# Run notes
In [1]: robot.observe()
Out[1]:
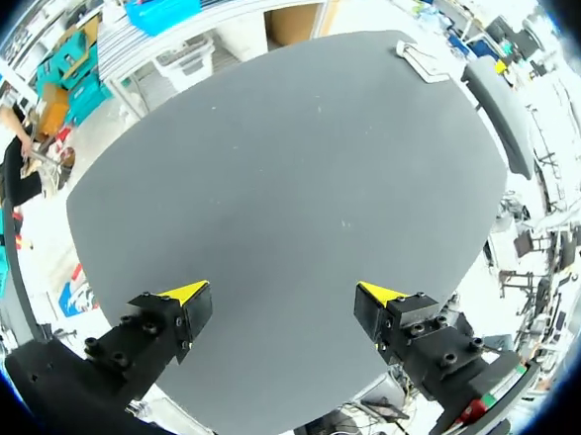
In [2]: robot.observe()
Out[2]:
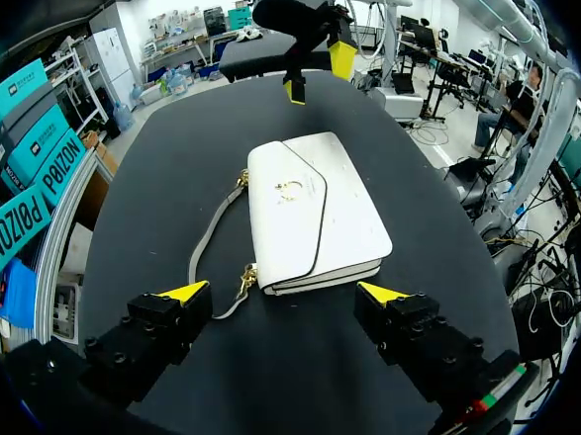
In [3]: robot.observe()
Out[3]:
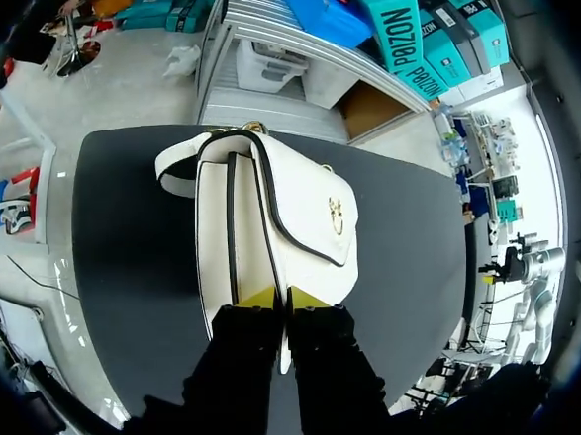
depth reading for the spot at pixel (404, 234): 41.6cm
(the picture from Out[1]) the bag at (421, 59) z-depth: 41.5cm
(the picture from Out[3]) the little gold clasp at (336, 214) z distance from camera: 14.7cm
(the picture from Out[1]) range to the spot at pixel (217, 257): 30.8cm
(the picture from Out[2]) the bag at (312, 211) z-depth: 22.5cm
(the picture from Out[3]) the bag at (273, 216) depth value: 10.1cm
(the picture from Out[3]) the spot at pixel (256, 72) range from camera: 83.3cm
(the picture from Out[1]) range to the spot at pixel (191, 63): 79.7cm
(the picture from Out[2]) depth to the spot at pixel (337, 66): 18.1cm
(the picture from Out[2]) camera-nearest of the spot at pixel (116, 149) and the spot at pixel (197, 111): The spot at pixel (197, 111)
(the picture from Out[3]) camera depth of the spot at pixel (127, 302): 16.3cm
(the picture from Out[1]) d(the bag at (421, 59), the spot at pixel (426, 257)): 59.0cm
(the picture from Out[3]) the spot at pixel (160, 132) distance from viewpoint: 20.7cm
